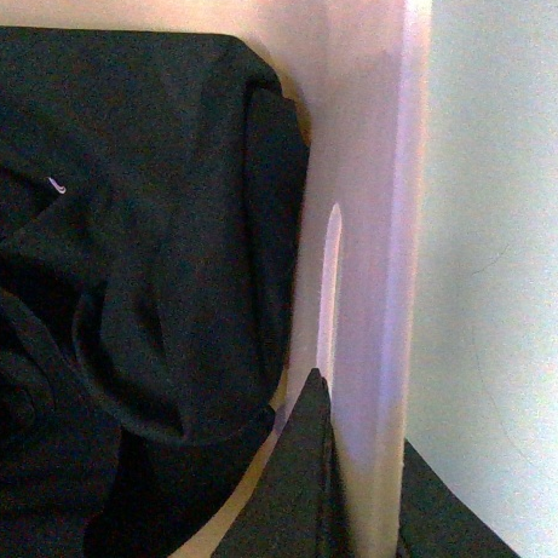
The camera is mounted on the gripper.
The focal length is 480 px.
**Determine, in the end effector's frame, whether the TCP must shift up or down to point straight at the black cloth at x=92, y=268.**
down

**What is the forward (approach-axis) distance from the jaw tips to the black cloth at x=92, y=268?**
approx. 11.7 cm

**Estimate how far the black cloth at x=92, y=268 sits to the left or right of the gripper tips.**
9.4 cm left

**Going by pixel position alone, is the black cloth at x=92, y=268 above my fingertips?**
yes

